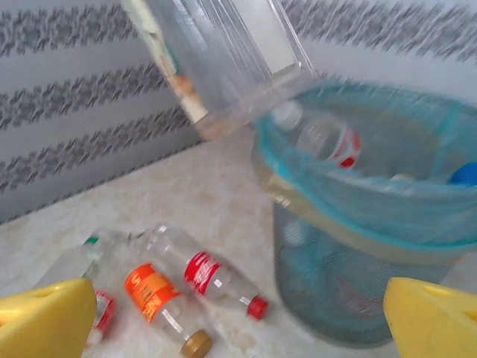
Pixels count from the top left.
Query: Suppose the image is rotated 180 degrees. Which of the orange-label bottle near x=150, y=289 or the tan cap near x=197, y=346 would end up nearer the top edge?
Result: The tan cap.
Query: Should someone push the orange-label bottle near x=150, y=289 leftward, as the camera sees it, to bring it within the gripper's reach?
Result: No.
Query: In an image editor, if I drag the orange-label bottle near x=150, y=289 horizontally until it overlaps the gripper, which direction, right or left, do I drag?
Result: Right.
